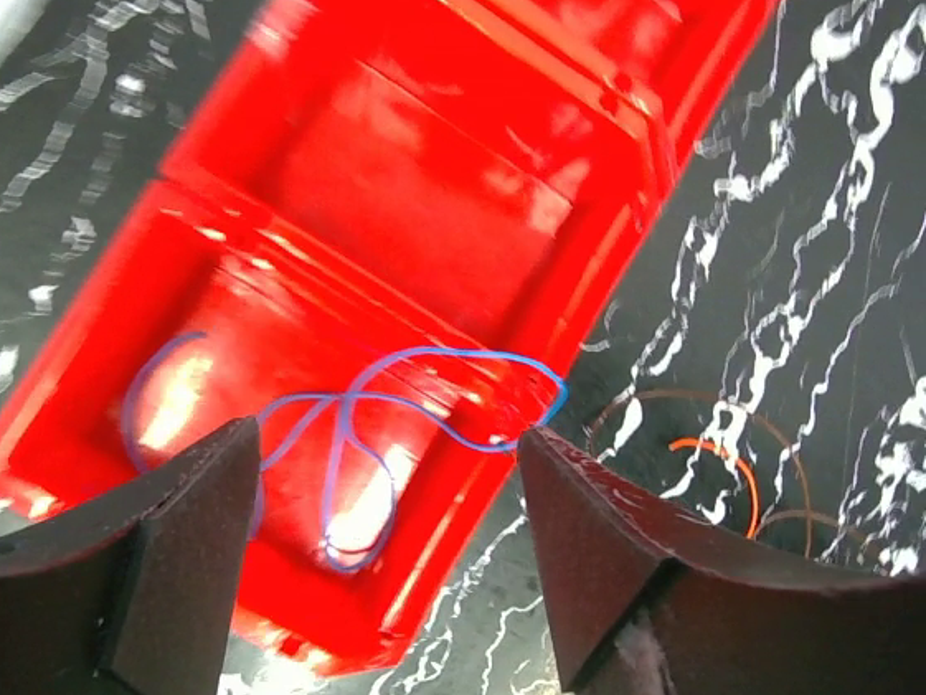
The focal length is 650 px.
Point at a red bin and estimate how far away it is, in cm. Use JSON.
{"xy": [415, 187], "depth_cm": 31.2}
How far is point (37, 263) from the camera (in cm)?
28.6
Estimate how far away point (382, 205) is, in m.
0.309
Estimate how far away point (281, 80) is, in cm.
24.4
